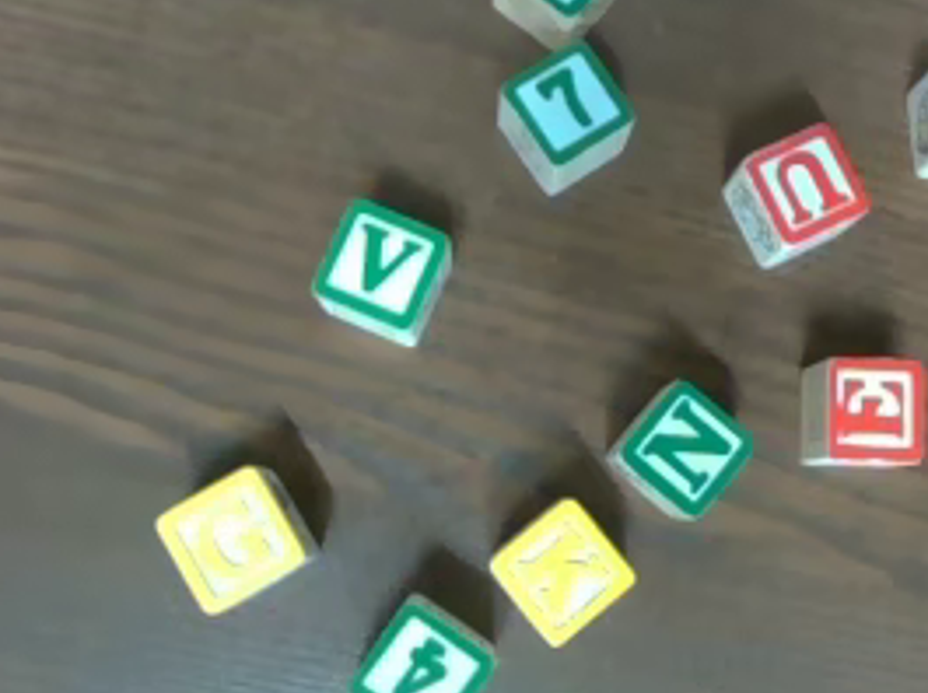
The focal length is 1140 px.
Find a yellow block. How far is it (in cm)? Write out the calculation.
Location: (562, 572)
Endpoints: (518, 608), (605, 537)
Apparent size = √((605 − 518)² + (608 − 537)²) = 112 px
Actual size ≈ 3.1 cm
Distance = focal length × actual size ÷ apparent size = 1140 × 3.1 ÷ 112 = 31.6 cm
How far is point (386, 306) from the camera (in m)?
0.32
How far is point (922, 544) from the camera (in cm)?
35.9
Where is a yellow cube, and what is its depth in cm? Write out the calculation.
Location: (236, 533)
Endpoints: (178, 571), (293, 504)
Apparent size = √((293 − 178)² + (571 − 504)²) = 133 px
Actual size ≈ 3.4 cm
Distance = focal length × actual size ÷ apparent size = 1140 × 3.4 ÷ 133 = 29.1 cm
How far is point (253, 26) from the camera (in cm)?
35.6
